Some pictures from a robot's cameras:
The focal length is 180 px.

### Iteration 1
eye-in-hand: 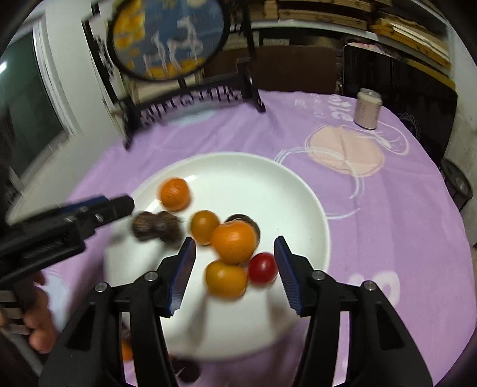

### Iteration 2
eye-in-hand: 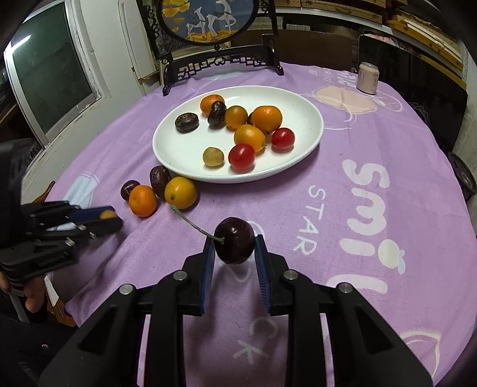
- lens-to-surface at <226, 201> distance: 20.3cm.
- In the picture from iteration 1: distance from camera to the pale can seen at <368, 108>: 30.1cm.
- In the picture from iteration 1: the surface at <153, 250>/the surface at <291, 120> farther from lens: The surface at <291, 120>.
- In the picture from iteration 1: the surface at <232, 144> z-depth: 34.0cm.
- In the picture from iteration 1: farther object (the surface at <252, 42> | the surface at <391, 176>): The surface at <252, 42>.
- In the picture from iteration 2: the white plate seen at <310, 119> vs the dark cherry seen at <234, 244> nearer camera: The dark cherry.
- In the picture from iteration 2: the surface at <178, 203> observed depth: 18.2cm.
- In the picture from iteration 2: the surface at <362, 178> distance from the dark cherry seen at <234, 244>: 19.0cm.
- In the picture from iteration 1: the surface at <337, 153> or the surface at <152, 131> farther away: The surface at <152, 131>.
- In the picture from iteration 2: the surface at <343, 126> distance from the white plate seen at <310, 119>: 7.4cm.
